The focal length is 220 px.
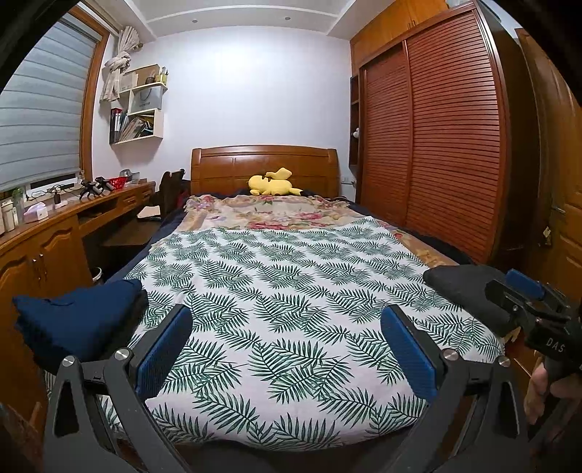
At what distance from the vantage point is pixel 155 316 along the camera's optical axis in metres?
0.485

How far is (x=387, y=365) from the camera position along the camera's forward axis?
0.370 m

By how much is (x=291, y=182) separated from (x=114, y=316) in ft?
6.114

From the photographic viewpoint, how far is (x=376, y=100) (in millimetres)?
1412

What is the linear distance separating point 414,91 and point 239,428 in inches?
65.05

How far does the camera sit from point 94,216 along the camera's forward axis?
1.025 m

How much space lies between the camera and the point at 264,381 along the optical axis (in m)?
0.344

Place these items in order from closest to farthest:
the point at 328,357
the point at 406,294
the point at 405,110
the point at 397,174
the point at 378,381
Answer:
the point at 378,381
the point at 328,357
the point at 406,294
the point at 405,110
the point at 397,174

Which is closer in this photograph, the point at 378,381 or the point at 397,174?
the point at 378,381

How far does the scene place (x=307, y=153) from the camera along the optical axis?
2027 mm

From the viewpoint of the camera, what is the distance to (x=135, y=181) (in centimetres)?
176.8

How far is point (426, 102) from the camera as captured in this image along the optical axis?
0.898m

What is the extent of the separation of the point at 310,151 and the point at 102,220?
6.068ft

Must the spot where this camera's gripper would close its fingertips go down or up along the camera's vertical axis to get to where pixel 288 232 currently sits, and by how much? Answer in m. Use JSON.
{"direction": "up", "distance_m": 0.100}

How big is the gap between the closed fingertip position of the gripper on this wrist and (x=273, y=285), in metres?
0.547

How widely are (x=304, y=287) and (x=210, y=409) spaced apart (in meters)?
0.447

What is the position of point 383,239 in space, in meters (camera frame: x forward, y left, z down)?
(1.007, -0.469, -0.027)

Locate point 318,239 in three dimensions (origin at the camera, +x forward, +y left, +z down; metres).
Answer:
(1.062, -0.154, -0.029)

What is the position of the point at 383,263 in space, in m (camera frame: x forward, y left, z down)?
(0.816, -0.377, 0.070)

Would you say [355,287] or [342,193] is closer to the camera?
[355,287]

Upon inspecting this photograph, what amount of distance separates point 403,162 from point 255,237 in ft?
3.424

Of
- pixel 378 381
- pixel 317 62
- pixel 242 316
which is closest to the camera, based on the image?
pixel 378 381

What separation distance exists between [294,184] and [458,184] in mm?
1451

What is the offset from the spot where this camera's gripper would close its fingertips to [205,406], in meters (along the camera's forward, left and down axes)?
(0.145, 0.128, 0.223)

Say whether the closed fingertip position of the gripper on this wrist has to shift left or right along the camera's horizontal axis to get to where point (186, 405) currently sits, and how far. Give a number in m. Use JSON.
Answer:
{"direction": "left", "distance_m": 0.161}

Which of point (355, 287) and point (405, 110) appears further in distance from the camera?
point (405, 110)

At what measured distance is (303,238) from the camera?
1.082 meters
